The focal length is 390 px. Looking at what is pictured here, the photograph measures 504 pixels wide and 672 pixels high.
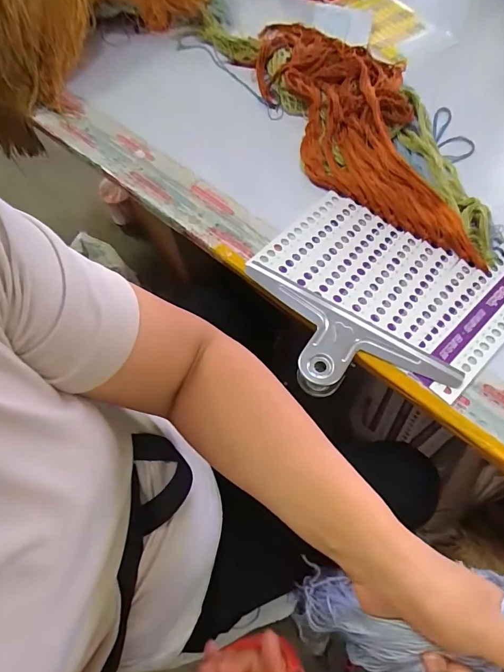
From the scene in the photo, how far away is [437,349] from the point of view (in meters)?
0.46

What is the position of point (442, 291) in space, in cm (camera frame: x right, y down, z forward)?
(24.9, -5.7, 49.3)

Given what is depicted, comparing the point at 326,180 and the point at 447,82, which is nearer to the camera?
the point at 326,180

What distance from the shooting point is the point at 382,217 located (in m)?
0.54

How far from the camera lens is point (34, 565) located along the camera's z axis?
0.716ft

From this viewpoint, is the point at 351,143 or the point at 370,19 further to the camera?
the point at 370,19

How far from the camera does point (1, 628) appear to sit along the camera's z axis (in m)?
0.20

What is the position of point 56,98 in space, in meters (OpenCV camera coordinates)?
(-0.303, -0.373, 0.687)

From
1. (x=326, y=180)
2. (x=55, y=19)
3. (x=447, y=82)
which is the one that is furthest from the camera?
(x=447, y=82)

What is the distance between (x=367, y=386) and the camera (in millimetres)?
920

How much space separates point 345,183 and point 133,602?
1.807 feet

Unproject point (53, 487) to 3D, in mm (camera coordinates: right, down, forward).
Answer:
(-111, 87, 232)

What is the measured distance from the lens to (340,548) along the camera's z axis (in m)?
0.25

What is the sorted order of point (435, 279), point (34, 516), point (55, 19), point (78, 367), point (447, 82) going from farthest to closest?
point (447, 82) → point (55, 19) → point (435, 279) → point (78, 367) → point (34, 516)

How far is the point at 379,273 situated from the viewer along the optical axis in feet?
1.68

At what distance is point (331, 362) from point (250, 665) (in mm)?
288

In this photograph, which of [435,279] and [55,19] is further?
[55,19]

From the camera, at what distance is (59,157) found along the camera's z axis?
1.23m

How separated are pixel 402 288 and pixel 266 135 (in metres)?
0.39

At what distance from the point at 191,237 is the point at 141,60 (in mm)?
449

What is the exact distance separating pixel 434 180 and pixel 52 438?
0.59m

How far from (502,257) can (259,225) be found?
1.095 feet

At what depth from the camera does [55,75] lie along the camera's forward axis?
693 mm
